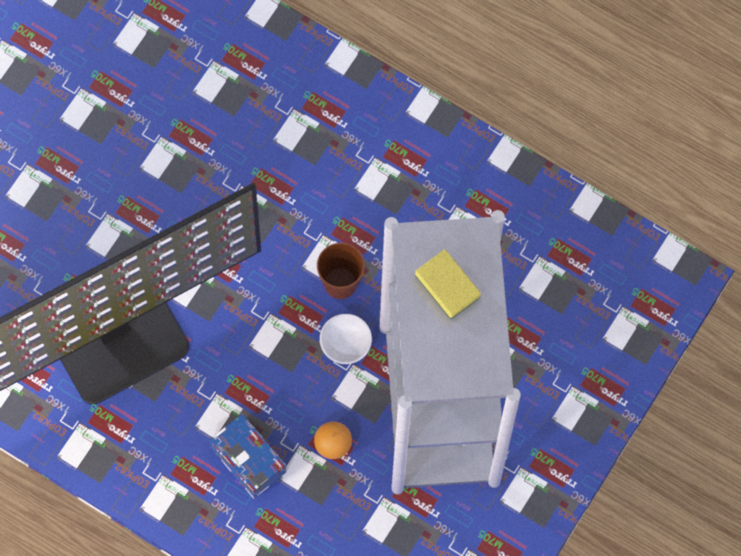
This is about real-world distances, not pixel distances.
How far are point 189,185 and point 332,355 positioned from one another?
424mm

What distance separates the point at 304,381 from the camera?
5406 millimetres

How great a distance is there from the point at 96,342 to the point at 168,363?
13.7cm

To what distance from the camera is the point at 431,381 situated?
15.638ft

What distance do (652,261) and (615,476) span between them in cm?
89.7

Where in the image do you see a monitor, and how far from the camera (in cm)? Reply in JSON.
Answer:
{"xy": [128, 304], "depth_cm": 523.5}

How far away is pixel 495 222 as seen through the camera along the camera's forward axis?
4.846 metres

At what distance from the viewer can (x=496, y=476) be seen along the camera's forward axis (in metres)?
5.269

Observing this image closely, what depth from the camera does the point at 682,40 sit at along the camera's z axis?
6.547 metres

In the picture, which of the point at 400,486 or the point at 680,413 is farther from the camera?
the point at 680,413

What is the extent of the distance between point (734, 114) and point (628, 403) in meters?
1.287

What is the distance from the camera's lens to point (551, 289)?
5462 mm

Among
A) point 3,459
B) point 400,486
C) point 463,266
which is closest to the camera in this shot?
point 463,266

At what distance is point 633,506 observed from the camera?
20.467 ft

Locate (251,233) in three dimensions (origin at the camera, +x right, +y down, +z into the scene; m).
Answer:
(-0.211, -0.079, 5.246)

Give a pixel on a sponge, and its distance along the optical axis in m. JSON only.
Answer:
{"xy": [448, 284], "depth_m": 4.789}

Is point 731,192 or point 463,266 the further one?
point 731,192

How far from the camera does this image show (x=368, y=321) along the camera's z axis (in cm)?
544.1

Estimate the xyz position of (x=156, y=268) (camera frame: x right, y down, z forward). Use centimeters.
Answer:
(-37.1, -1.7, 513.5)
